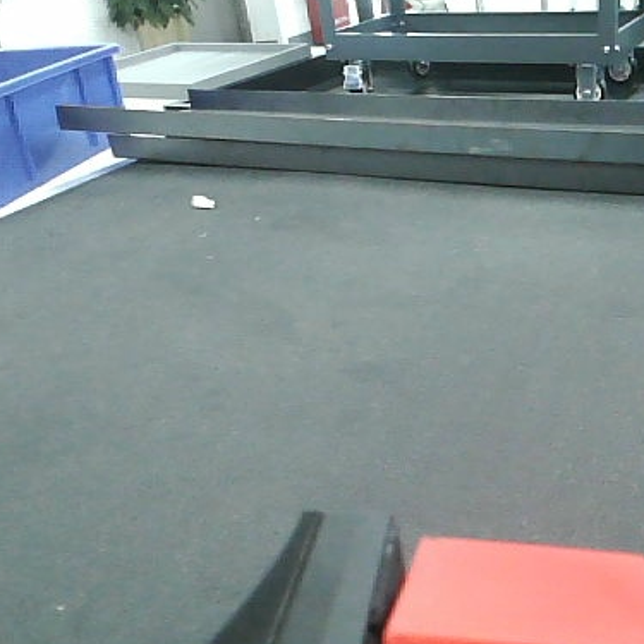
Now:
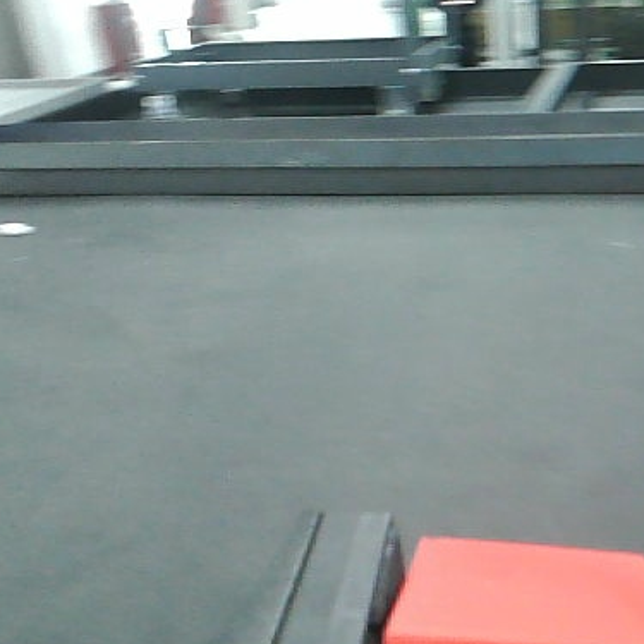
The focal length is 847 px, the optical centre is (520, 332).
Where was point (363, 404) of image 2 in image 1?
[541, 451]
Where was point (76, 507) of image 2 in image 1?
[225, 541]
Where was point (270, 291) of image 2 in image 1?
[446, 295]
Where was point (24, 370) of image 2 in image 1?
[194, 363]
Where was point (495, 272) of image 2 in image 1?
out of view
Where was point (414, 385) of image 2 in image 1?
[601, 434]
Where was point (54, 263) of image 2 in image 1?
[235, 243]
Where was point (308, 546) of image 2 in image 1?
on the gripper
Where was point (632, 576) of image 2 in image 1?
on the gripper
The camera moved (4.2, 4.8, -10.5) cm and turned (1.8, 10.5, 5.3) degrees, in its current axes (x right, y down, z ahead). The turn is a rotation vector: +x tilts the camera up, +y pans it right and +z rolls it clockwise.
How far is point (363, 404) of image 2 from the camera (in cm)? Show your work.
In image 1: (541, 451)
Lens distortion: small
With the camera's turn undone = (541, 451) rotated by (-1.8, -10.5, -5.3) degrees = (397, 485)
Disparity in y = 485 - 404 = 81 px
Pixels from centre = 485 - 332 = 153 px
Depth = (focal length * move down - pixels from centre * move ahead) / disparity = (847 * 4.8 - 153 * (-10.5)) / 81 = (4065.6 - (-1606.5)) / 81 = 5672.1 / 81 = 70.0 cm
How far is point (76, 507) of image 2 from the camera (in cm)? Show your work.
In image 1: (225, 541)
Lens distortion: small
With the camera's turn undone = (225, 541) rotated by (-1.8, -10.5, -5.3) degrees = (58, 625)
Disparity in y = 625 - 507 = 118 px
Pixels from centre = 625 - 332 = 293 px
Depth = (focal length * move down - pixels from centre * move ahead) / disparity = (847 * 4.8 - 293 * (-10.5)) / 118 = (4065.6 - (-3076.5)) / 118 = 7142.1 / 118 = 60.5 cm
